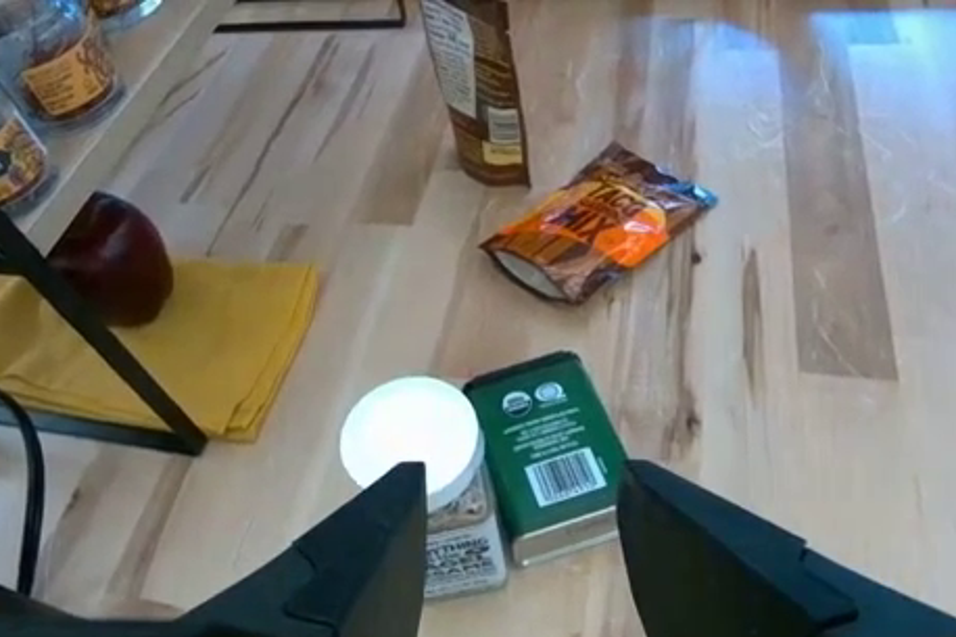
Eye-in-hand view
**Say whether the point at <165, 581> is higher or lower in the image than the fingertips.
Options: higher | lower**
lower

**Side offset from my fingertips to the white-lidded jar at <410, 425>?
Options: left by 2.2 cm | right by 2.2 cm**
left by 2.2 cm

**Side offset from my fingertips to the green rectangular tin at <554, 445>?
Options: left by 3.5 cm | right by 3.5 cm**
right by 3.5 cm

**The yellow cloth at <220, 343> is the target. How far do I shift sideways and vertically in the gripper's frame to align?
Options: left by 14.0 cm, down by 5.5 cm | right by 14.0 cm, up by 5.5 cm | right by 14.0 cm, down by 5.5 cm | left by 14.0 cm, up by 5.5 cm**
left by 14.0 cm, down by 5.5 cm

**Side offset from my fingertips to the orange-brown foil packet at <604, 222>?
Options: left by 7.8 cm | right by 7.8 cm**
right by 7.8 cm

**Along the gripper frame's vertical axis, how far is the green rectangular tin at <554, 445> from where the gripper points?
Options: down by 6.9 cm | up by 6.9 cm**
down by 6.9 cm

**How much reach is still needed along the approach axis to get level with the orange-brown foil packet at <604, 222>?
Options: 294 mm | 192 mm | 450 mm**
294 mm

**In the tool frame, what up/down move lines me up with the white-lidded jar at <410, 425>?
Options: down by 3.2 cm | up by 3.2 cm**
down by 3.2 cm

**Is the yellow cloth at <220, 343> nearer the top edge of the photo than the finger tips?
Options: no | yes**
yes

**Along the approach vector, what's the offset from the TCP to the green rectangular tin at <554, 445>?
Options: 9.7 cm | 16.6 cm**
16.6 cm

